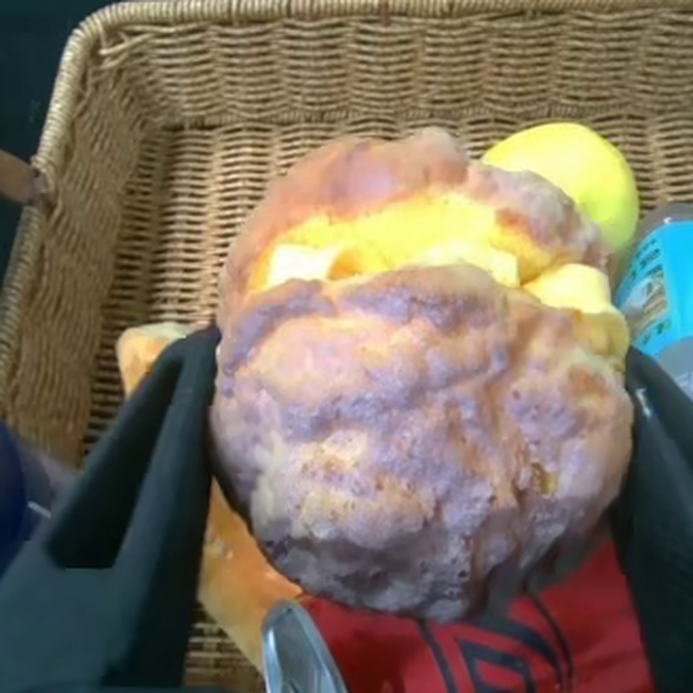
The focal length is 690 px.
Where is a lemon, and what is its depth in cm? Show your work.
Pixel: (558, 151)
Opposite edges: (523, 132), (634, 226)
Apparent size = √((634 − 523)² + (226 − 132)²) = 145 px
Actual size ≈ 5.2 cm
Distance = focal length × actual size / apparent size = 690 × 5.2 / 145 = 24.7 cm
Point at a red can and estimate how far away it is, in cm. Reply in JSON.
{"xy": [527, 679], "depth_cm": 15.8}
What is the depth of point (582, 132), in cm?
24.5
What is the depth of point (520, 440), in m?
0.099
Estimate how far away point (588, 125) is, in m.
0.338
